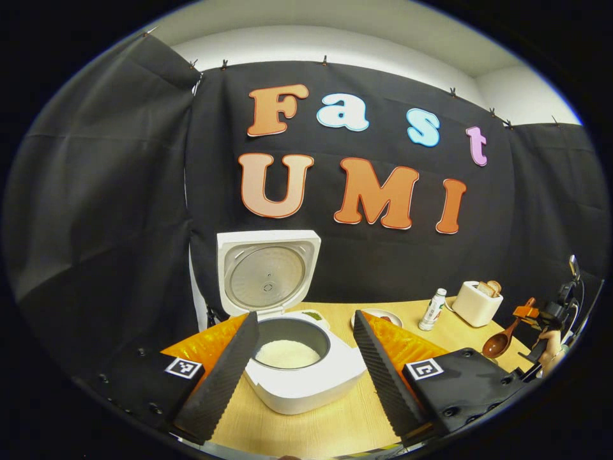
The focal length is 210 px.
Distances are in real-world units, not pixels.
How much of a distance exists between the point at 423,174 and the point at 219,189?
0.940m

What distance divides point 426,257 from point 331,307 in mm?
546

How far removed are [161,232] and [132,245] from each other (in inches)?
6.68

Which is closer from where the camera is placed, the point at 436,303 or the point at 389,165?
the point at 436,303

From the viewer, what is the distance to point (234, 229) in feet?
2.993

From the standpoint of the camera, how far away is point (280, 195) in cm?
85.3

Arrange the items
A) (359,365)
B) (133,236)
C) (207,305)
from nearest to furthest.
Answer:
(359,365), (133,236), (207,305)

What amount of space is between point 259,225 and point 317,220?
25.6cm

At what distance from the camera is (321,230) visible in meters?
0.878

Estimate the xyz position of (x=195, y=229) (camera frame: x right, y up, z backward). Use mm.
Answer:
(-537, 7, -888)

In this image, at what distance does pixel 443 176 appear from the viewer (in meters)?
0.792

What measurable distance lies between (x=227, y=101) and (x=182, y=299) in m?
1.121

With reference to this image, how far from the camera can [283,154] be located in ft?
2.649

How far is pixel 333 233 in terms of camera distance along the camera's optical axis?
878 millimetres

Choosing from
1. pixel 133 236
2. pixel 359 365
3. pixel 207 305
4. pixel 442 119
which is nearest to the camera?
pixel 359 365

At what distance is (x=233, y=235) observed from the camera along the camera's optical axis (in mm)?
386

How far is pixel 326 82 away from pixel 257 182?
65.1 centimetres

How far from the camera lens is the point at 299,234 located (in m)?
0.455

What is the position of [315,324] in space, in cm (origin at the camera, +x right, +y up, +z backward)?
(2.2, -27.5, -47.5)

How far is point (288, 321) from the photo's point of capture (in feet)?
1.618

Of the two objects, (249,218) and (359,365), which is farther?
(249,218)

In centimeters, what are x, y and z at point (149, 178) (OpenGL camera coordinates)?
(-59.3, 22.4, -57.9)

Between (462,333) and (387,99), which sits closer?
(462,333)
